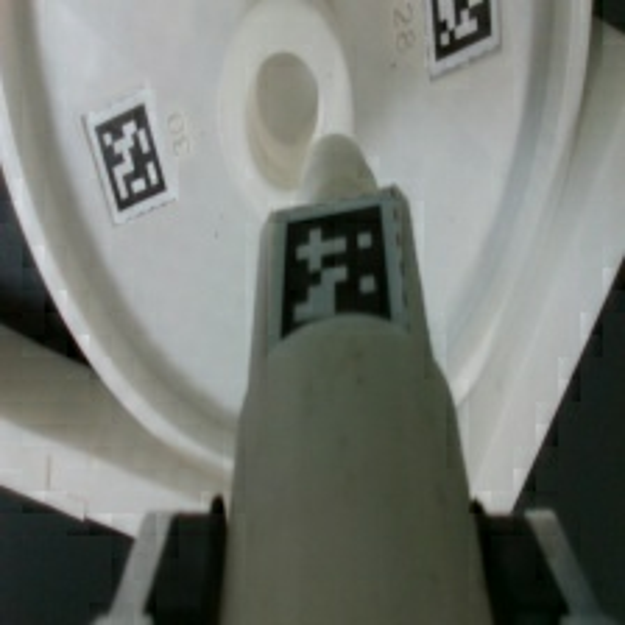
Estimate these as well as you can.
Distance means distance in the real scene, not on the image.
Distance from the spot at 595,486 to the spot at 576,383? approx 4.3 centimeters
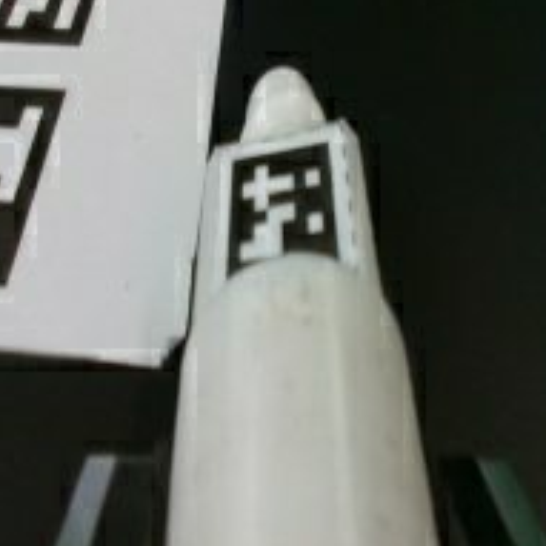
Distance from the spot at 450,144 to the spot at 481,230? approx 2.1 centimeters
